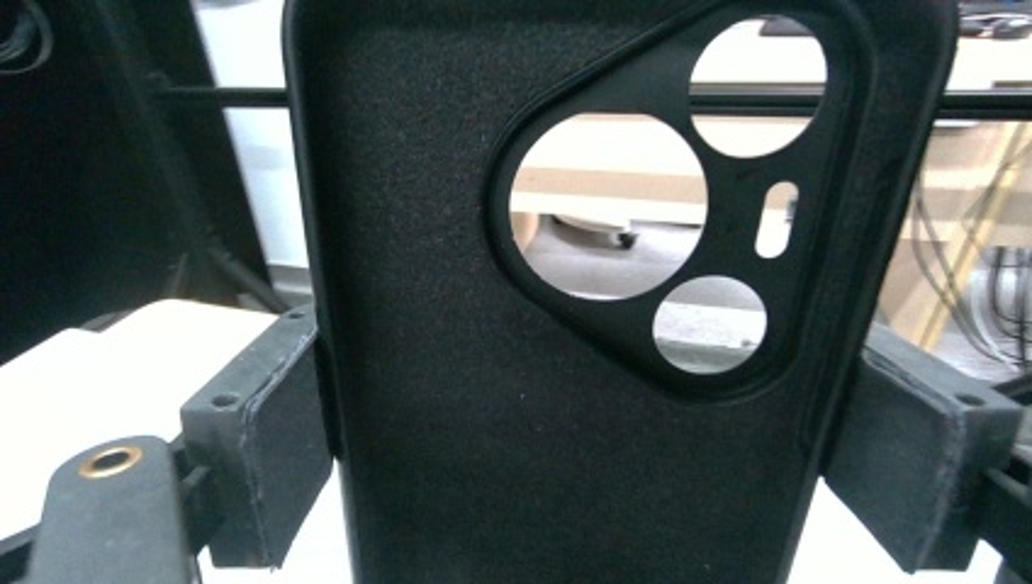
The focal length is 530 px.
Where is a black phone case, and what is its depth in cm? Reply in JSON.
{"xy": [553, 461], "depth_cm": 8.5}
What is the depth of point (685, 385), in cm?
8.0
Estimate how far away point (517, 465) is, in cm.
8.6
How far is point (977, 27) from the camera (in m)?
1.097
